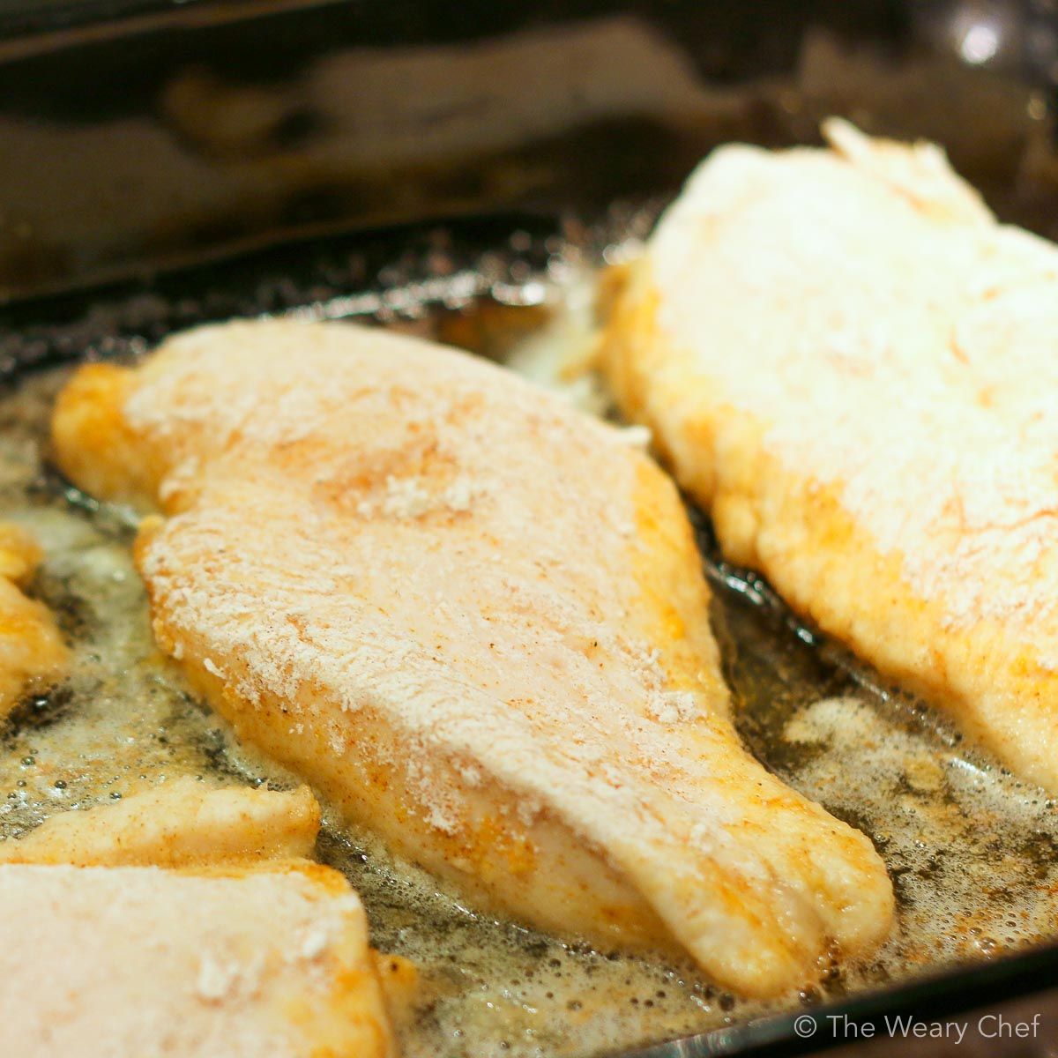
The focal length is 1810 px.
> Would you mind estimating how wide the breaded fillet at pixel (465, 633) is?
I'd estimate 7 centimetres.
> depth of the breaded fillet at pixel (465, 633)
The breaded fillet at pixel (465, 633) sits about 29 centimetres away.
